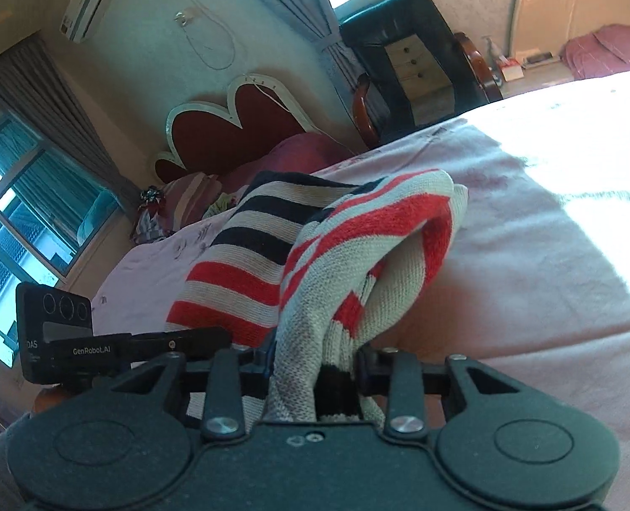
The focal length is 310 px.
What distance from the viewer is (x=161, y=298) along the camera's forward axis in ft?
1.598

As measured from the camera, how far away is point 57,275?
5.195 feet

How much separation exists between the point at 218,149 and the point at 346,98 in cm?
92.7

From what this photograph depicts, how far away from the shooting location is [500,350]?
14.2cm

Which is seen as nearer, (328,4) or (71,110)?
(328,4)

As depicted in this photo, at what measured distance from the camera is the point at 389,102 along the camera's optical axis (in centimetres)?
128.4

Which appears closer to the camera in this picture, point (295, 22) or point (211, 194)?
point (295, 22)

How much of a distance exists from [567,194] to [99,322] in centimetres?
91.3

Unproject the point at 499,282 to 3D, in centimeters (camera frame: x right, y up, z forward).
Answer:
(11.2, -1.6, 16.6)

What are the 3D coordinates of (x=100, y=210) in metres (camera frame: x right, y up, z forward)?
(-1.800, 0.390, 2.168)

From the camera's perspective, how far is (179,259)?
22.08 inches

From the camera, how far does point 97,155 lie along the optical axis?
183.2 centimetres

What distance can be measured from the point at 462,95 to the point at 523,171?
43.97 inches

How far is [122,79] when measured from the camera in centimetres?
167.8

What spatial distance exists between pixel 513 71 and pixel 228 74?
4.825 feet

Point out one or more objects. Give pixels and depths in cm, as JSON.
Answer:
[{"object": "pink sheet", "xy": [534, 237], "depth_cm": 16.7}, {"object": "black armchair", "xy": [412, 57], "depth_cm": 111.4}, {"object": "red heart-shaped headboard", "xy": [240, 120], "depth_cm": 168.6}]

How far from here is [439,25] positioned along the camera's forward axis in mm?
976

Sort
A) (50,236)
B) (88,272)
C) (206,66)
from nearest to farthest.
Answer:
(206,66) < (88,272) < (50,236)
